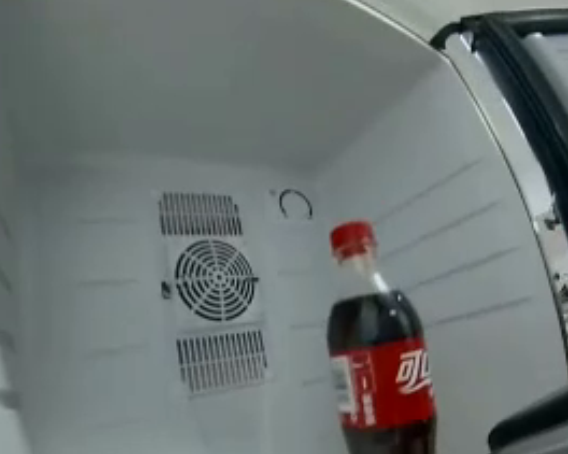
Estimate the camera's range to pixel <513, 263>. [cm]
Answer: 25.1 centimetres
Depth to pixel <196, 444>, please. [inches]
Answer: 8.8 inches
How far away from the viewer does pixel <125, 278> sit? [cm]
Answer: 25.4 centimetres
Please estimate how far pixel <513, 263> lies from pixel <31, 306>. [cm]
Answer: 39.0 centimetres
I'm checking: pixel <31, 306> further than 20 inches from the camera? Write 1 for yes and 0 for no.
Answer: 0
